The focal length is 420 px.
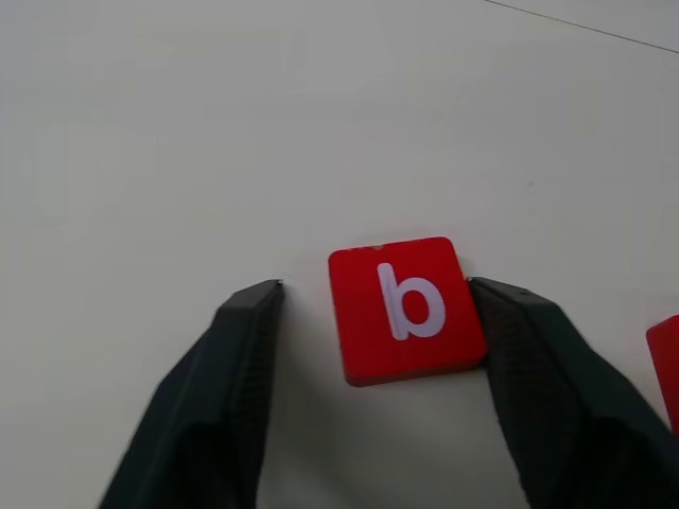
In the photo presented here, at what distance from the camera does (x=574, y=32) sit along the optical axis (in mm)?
177

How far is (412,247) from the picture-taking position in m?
0.108

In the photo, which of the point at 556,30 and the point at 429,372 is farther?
the point at 556,30

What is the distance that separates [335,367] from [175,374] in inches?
1.80

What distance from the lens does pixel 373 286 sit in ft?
0.337

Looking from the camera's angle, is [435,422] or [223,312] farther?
[435,422]

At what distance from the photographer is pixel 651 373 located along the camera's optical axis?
101mm

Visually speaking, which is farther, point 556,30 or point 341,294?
point 556,30

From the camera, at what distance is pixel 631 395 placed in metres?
0.063

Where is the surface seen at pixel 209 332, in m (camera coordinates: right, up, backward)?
(-0.021, -0.013, -0.071)

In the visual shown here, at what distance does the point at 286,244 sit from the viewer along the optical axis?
4.78 inches

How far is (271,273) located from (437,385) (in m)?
0.052

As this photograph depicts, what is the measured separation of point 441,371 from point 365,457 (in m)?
0.026

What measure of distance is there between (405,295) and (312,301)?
1.02 inches

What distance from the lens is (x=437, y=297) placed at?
10.1 centimetres

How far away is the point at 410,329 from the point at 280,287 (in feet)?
0.115

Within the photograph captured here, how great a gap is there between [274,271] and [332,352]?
28mm

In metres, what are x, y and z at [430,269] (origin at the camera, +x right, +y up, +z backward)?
(0.024, -0.004, -0.105)

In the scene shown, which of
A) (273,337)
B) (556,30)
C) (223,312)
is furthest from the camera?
(556,30)

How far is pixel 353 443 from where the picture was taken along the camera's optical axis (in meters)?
0.094

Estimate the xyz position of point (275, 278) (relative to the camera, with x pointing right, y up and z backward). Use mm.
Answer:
(-16, -7, -116)

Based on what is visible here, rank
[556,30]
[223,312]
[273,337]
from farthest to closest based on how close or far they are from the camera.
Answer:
[556,30]
[273,337]
[223,312]

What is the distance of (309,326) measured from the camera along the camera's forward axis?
109mm
